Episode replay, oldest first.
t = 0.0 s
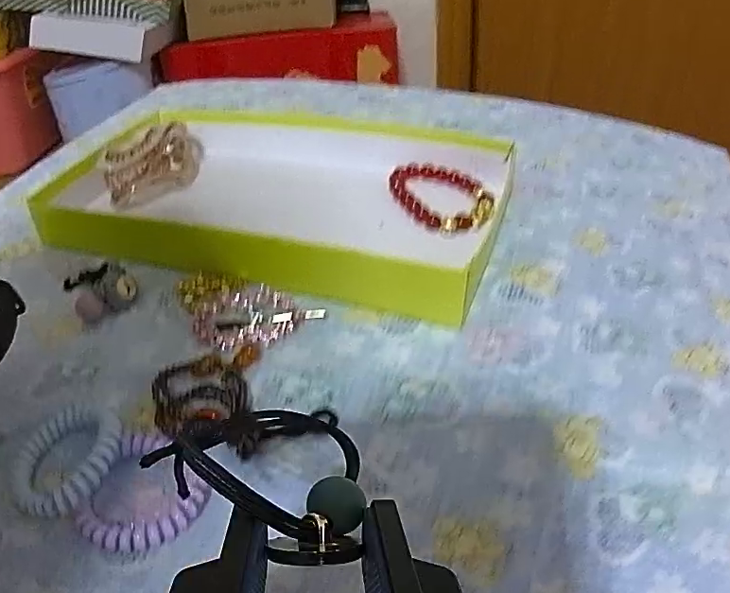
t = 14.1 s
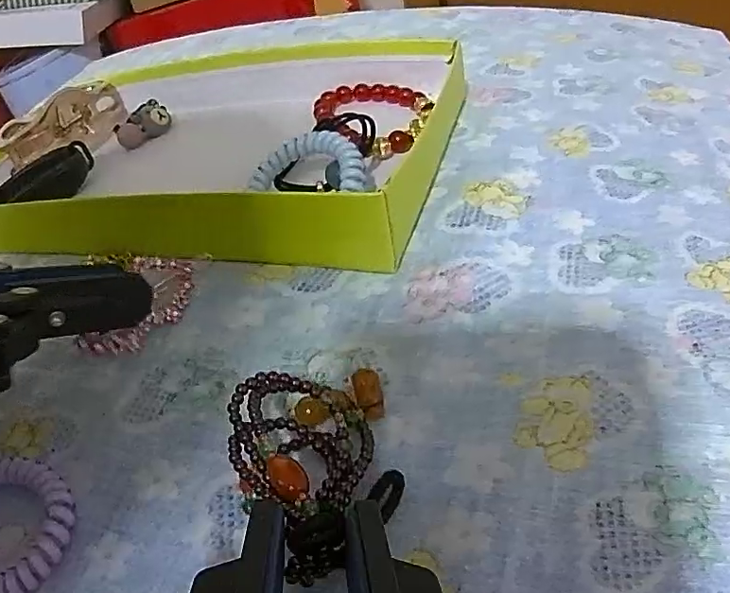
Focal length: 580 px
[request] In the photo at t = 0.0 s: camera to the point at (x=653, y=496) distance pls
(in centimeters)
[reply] approximately 19.1 cm
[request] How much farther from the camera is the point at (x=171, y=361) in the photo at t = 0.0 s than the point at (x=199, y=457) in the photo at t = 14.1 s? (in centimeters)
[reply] 10.0 cm
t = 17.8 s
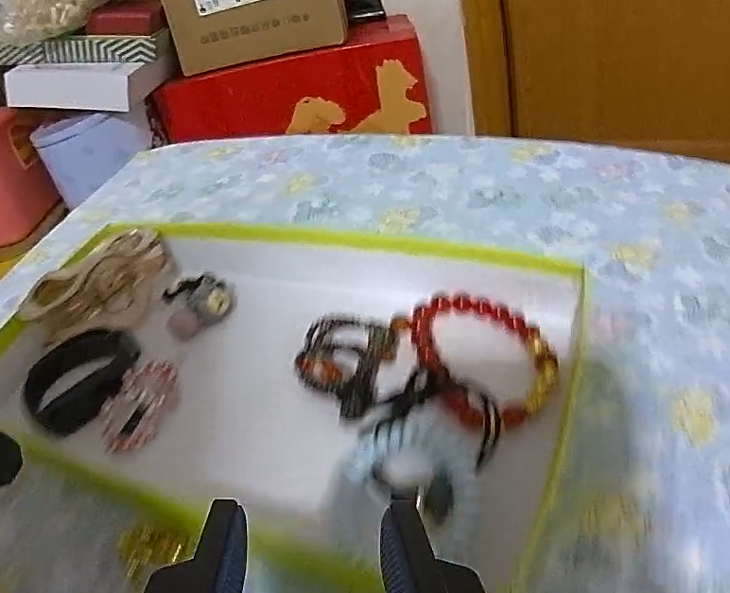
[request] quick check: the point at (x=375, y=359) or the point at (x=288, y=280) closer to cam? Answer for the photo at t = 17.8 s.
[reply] the point at (x=375, y=359)
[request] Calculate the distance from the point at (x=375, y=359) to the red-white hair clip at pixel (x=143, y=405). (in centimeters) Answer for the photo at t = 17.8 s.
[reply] approximately 10.7 cm
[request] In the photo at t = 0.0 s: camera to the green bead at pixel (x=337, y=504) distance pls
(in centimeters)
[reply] approximately 12.6 cm
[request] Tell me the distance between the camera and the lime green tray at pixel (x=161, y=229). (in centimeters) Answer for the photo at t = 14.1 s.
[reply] approximately 21.2 cm
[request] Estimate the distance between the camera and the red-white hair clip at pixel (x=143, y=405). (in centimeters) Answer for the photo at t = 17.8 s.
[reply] approximately 24.7 cm
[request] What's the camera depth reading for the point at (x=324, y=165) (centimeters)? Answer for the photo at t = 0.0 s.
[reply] approximately 40.0 cm
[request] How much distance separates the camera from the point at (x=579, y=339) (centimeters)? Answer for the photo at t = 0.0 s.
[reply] approximately 26.0 cm
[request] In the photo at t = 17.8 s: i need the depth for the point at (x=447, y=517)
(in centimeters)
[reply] approximately 18.3 cm
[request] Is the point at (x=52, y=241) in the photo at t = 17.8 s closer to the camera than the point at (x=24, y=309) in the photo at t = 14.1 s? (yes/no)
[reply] no
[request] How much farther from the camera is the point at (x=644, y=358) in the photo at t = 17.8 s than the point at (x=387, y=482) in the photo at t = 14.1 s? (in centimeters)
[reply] 9.6 cm
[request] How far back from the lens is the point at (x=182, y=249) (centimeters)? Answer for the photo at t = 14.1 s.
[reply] approximately 21.7 cm
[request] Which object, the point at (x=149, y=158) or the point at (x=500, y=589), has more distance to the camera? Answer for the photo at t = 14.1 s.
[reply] the point at (x=149, y=158)
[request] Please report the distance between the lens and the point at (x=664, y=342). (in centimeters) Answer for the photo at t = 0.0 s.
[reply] approximately 25.7 cm
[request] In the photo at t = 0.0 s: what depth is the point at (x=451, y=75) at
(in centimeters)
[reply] approximately 106.5 cm
